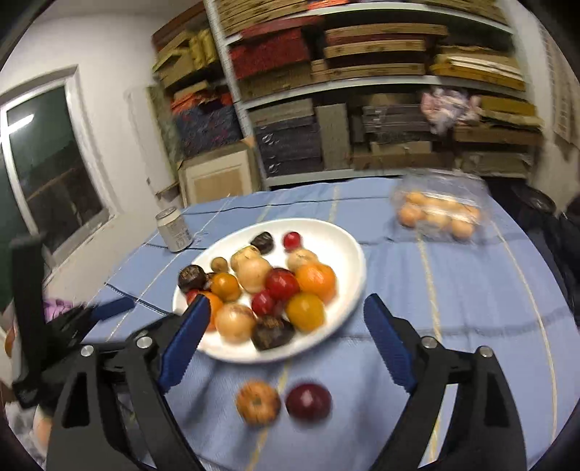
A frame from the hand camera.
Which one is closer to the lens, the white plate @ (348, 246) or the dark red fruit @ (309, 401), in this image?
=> dark red fruit
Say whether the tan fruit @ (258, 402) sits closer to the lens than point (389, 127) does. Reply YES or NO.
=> YES
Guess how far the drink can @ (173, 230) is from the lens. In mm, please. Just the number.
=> 434
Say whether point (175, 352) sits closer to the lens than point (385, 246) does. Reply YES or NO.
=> YES
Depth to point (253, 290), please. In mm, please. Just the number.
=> 280
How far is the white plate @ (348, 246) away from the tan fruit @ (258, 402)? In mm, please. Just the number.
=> 215
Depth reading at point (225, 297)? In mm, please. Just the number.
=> 270
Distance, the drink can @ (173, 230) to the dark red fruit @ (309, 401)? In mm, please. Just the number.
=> 420
